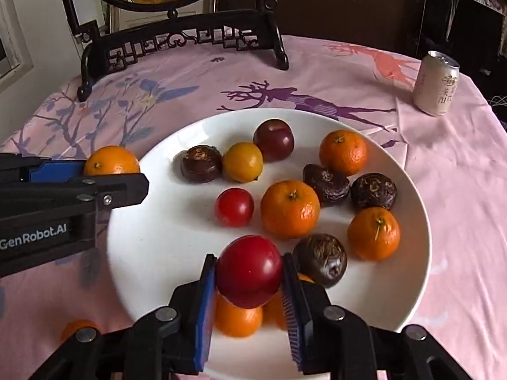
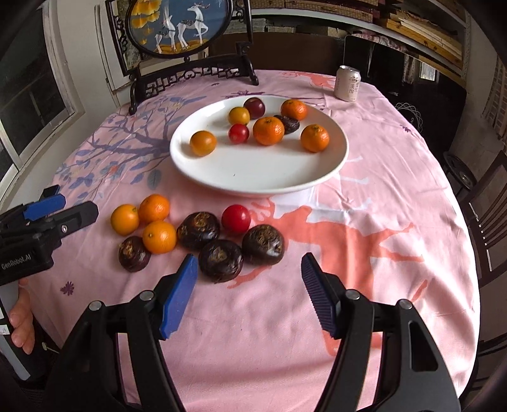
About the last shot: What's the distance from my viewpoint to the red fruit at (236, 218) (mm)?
184
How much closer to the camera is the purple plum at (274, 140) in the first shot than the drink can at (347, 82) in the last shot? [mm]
119
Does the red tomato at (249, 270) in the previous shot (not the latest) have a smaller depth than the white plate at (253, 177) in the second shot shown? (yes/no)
Yes
